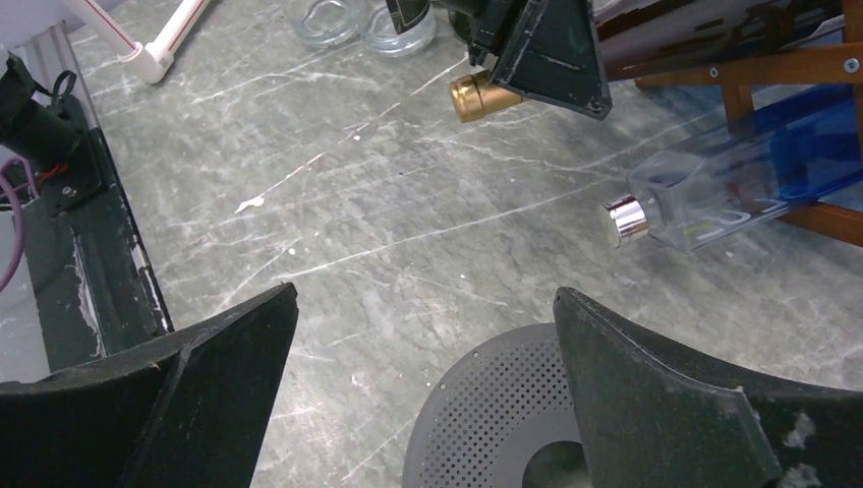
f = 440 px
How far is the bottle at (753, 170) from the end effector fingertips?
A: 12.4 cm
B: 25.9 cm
B
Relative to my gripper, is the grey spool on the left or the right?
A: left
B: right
B
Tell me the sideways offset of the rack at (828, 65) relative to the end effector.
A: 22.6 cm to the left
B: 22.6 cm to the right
B
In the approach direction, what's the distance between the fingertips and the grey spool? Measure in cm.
1.5 cm.
